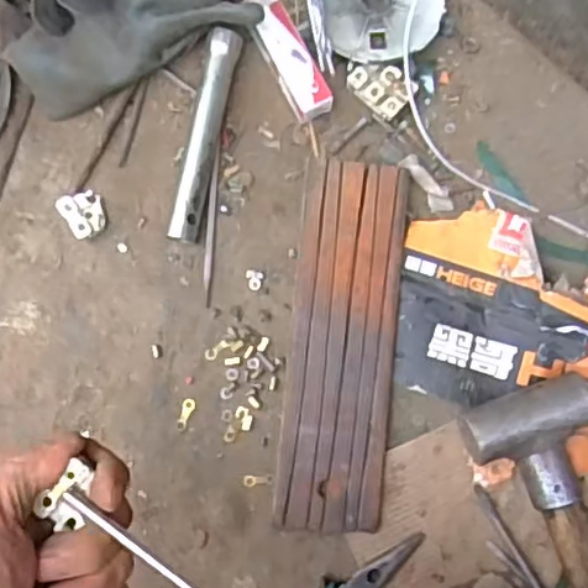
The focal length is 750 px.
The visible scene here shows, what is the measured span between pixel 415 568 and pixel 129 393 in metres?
0.240

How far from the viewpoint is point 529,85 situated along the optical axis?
23.23 inches

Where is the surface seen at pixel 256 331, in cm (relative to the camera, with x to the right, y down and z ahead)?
(-2.7, 2.8, 54.8)

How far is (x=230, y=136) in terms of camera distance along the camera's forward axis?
0.575 m

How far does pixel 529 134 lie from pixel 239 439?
1.060 ft

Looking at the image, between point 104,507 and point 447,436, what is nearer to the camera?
point 104,507

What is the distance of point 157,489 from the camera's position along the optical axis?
53.9cm

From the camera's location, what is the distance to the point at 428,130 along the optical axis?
57.4 centimetres

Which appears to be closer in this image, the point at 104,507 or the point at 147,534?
the point at 104,507

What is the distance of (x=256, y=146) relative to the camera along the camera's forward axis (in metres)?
0.576

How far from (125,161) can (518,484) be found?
0.371 m

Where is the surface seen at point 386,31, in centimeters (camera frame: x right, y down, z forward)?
(7.0, -19.7, 57.4)

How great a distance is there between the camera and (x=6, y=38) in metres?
0.531

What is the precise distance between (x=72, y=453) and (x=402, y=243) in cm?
28.6

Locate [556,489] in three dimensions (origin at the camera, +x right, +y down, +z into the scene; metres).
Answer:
(0.181, 0.135, 0.501)

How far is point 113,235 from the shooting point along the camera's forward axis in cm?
56.0

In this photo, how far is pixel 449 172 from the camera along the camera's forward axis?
56.8cm

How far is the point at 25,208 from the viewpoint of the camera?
56.3 cm

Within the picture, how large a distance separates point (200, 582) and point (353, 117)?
0.357 metres
